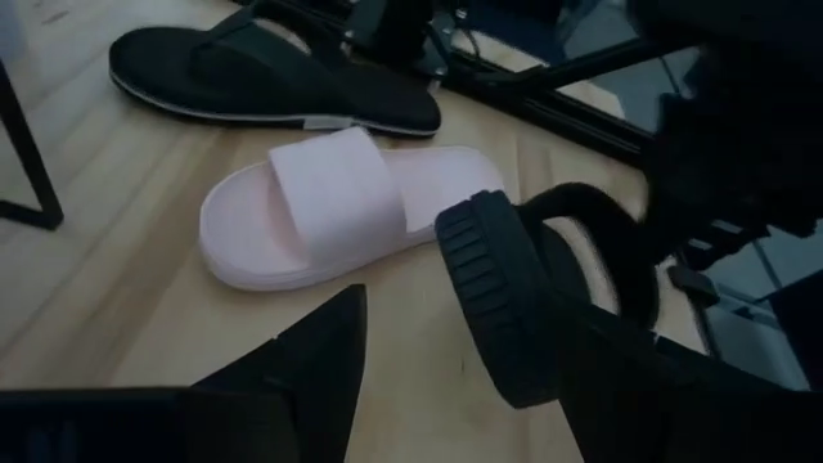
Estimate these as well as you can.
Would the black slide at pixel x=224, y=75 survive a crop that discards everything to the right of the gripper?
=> yes
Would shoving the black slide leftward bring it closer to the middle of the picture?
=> no
